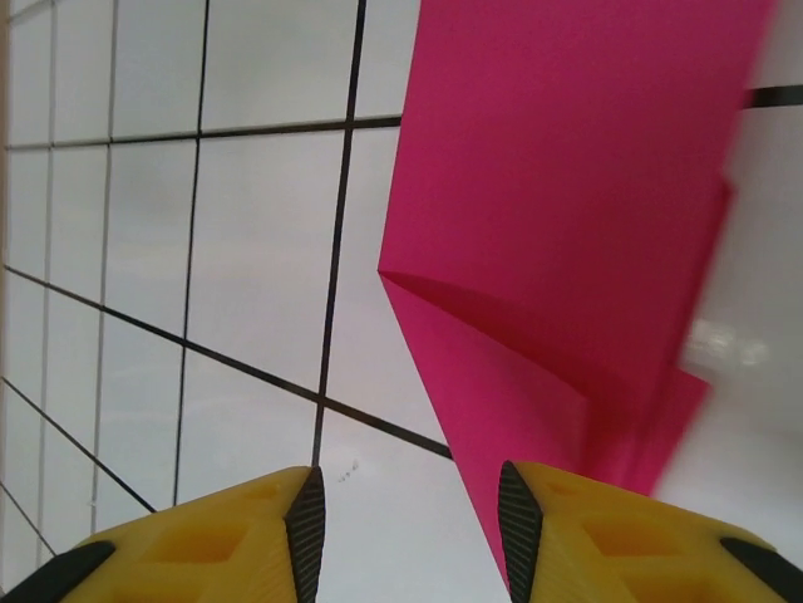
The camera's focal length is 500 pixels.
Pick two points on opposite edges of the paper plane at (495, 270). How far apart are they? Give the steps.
Physical size ≈ 9.2 cm
Opposite edges: (381, 251), (694, 305)
Apparent size = sqrt((694 - 381)^2 + (305 - 251)^2) = 318 px
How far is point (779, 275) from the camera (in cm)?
10.1
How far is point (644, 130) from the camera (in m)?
0.114
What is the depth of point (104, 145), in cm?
30.0
